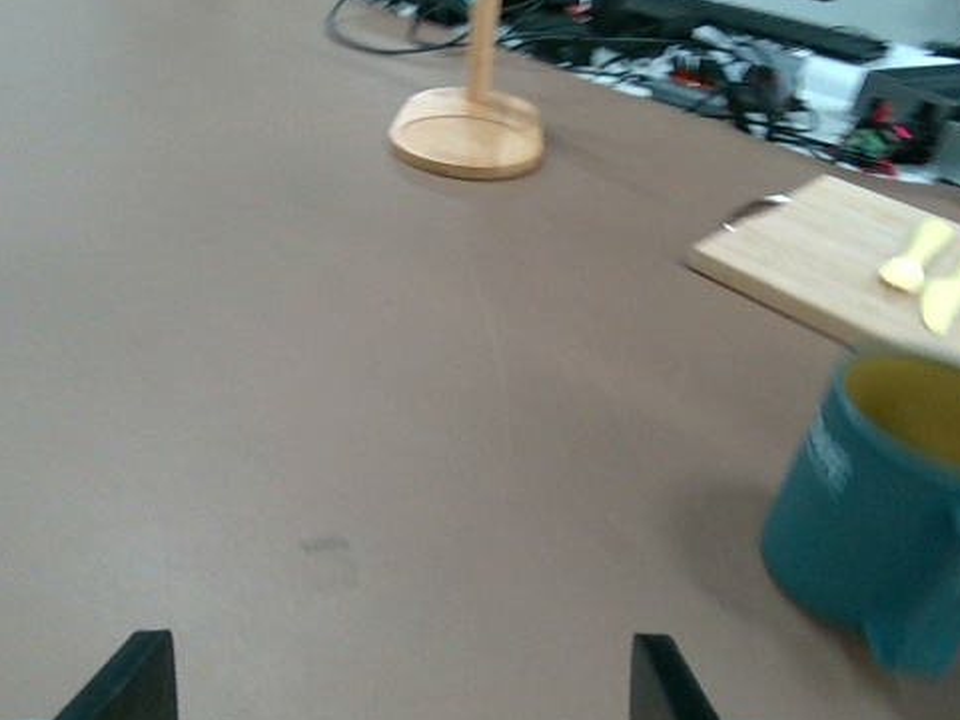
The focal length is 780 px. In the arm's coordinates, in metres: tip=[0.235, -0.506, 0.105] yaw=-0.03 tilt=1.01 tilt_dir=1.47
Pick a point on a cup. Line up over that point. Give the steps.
Cup: at (905, 499)
Spot straight below the gripper: below the picture
Offset right in the picture ≈ 0.178 m
Offset up in the picture ≈ 0.100 m
Picture right, in the arm's axes = (cos(yaw), sin(yaw)) = (cos(-0.03), sin(-0.03)) = (1.000, -0.030)
Picture up, in the arm's axes = (-sin(yaw), cos(yaw)) = (0.030, 1.000)
Move = offset right · picture right + offset up · picture up = 0.178 · (1.000, -0.030) + 0.100 · (0.030, 1.000) = (0.181, 0.095) m
New position = tip + move = (0.235, -0.506) + (0.181, 0.095) = (0.416, -0.411) m
Length of the move = √(0.181² + 0.095²) = 0.204 m
Lined up before the move (within 0.02 m)? 0.204 ≥ 0.02, so no
